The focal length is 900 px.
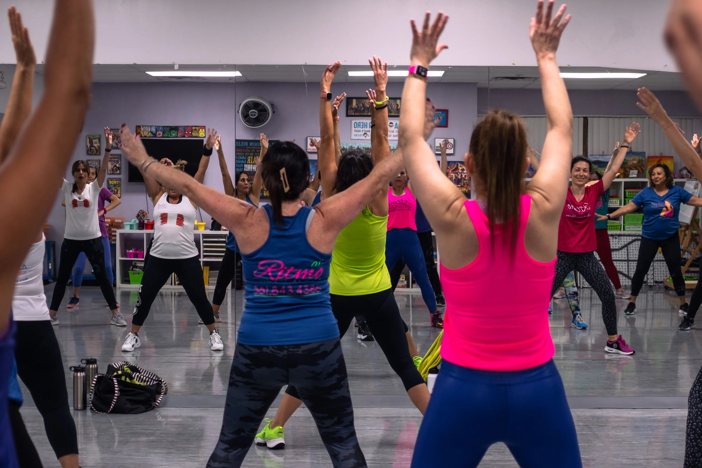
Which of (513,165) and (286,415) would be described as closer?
(513,165)

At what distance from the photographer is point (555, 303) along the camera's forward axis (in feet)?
31.9

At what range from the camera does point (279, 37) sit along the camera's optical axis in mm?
7076

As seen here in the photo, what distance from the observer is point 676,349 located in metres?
8.02

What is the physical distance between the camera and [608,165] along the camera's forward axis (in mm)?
7200

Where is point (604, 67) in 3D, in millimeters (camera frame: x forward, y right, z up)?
(7033, 1969, 1292)

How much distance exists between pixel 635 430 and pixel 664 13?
141 inches

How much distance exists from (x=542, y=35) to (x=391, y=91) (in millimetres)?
4966

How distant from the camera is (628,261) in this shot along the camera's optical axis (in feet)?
29.1

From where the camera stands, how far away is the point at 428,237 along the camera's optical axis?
8.98 meters

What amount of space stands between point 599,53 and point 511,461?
3.58 meters

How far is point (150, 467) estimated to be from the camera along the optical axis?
489 cm

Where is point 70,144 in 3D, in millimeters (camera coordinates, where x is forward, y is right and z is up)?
(1289, -397, 126)

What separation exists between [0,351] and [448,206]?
151cm

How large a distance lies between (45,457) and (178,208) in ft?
9.79

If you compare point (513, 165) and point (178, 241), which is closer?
point (513, 165)

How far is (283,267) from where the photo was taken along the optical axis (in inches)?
141

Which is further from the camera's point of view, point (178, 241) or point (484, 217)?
point (178, 241)

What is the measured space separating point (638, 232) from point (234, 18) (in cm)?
410

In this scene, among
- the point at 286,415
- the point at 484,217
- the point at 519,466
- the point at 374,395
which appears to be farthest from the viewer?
the point at 374,395

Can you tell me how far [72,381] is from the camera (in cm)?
623

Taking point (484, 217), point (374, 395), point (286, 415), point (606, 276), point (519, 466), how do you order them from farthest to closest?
point (606, 276), point (374, 395), point (286, 415), point (519, 466), point (484, 217)

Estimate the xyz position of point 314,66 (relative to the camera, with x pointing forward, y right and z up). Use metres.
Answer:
(7.06, -0.28, 1.30)
